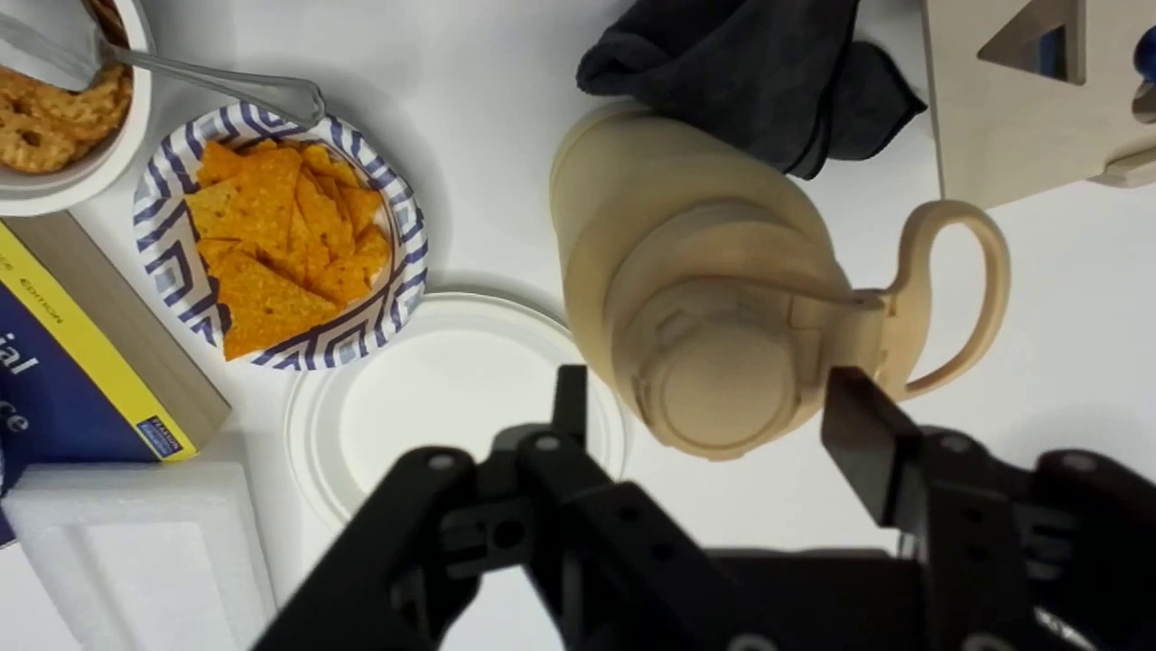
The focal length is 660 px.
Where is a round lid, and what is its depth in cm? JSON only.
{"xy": [704, 346], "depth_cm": 14.9}
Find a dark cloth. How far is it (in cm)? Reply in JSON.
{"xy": [752, 69], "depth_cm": 31.2}
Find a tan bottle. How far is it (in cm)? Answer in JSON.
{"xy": [716, 308], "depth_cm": 15.4}
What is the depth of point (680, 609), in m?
0.07
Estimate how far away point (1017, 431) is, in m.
0.48
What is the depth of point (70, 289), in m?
0.35
